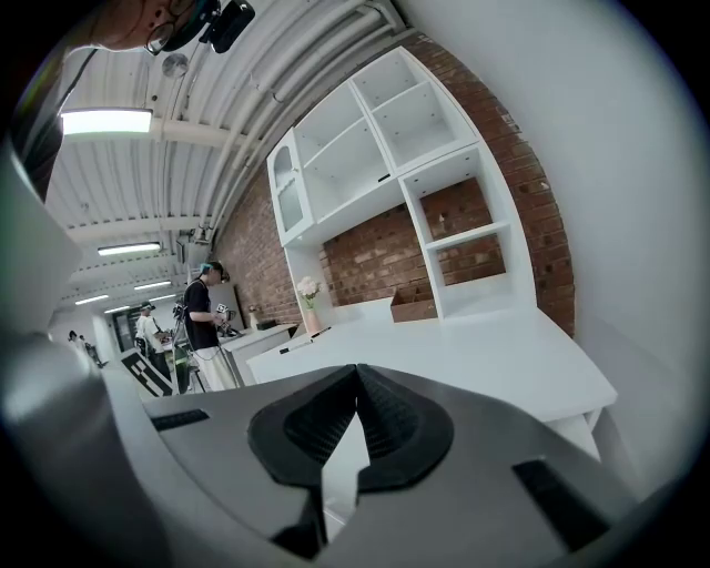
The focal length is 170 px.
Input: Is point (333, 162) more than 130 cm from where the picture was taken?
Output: No.
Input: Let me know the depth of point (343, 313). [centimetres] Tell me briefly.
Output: Point (343, 313) is at a depth of 106.0 cm.
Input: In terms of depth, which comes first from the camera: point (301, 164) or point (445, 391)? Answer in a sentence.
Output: Of point (301, 164) and point (445, 391), the shallower in depth is point (445, 391).
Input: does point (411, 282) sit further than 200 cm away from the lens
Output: No.
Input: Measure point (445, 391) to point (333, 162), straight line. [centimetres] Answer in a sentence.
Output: A straight line from point (445, 391) to point (333, 162) would be 98.6 cm long.
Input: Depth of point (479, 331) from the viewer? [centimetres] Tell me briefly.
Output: The z-distance from the camera to point (479, 331) is 36.6 cm.
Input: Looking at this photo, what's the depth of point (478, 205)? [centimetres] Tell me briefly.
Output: The picture puts point (478, 205) at a depth of 61.1 cm.
